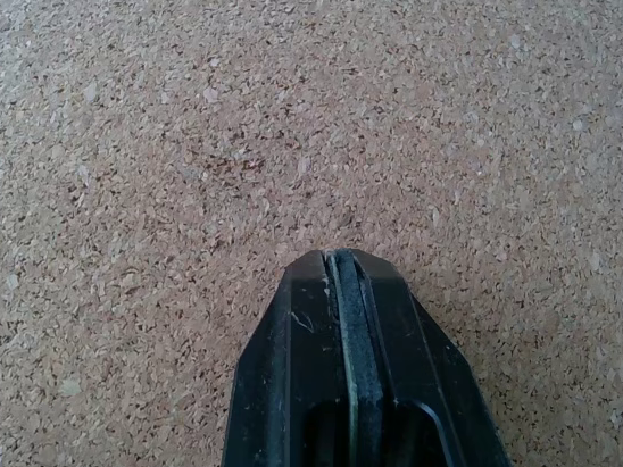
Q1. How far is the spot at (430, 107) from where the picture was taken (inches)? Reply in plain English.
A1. 4.8 in.

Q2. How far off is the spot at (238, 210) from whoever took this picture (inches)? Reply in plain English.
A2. Depth: 4.4 in.

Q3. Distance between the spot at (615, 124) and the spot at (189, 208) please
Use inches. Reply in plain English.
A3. Close to 4.6 in.

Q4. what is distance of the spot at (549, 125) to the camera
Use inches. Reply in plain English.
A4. The spot at (549, 125) sits about 4.8 in away.

